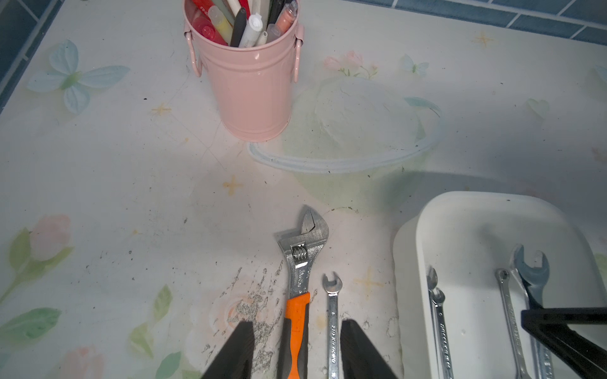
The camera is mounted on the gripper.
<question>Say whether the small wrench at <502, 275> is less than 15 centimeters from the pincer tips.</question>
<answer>Nope</answer>
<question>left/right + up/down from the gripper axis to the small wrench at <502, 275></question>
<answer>Right 23.9 centimeters, down 9.3 centimeters</answer>
